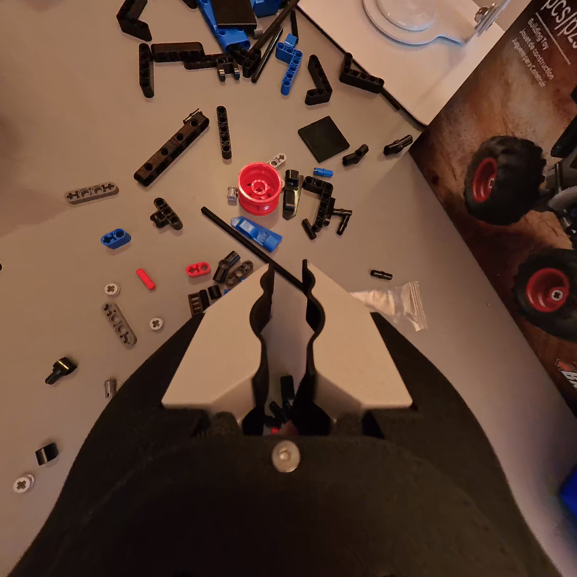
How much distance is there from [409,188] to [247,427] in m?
0.23

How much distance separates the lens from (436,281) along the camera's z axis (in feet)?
0.65

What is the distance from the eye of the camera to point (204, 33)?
0.661 feet

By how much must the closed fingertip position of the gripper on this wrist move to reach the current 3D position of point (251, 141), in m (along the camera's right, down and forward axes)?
(-0.030, -0.102, 0.040)

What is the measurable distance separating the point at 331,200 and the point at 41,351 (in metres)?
0.21

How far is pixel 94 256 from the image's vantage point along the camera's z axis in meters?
0.16

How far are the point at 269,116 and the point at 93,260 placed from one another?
17.1 centimetres

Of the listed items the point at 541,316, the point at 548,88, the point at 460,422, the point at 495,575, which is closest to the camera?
the point at 495,575

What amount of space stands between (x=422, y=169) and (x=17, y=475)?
346mm

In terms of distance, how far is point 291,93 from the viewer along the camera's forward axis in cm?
20.6

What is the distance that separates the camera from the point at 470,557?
38 mm

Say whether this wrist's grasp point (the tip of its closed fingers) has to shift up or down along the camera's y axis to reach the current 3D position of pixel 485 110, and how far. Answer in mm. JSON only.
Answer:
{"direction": "up", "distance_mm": 96}

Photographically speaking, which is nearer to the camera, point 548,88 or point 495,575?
point 495,575

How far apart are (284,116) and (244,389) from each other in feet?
0.71

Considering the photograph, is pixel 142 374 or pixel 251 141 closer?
pixel 142 374

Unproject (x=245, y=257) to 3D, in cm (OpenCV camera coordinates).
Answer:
(-3.2, -2.3, 17.6)

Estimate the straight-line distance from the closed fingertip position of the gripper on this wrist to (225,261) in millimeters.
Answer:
45

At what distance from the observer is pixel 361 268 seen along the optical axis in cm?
18.9

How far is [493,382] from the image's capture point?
189 mm

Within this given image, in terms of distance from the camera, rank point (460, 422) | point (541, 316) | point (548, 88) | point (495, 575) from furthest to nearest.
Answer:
point (541, 316)
point (548, 88)
point (460, 422)
point (495, 575)

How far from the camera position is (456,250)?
8.08 inches

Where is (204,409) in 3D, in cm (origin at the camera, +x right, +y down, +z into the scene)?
(-2.2, 3.1, 6.2)

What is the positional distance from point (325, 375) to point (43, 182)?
0.718 ft

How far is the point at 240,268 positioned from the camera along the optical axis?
0.17 m

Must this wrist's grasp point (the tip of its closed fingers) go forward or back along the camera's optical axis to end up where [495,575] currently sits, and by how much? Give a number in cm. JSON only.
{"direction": "back", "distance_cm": 11.6}

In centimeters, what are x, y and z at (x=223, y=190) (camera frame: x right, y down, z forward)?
(-4.9, -7.4, 18.2)
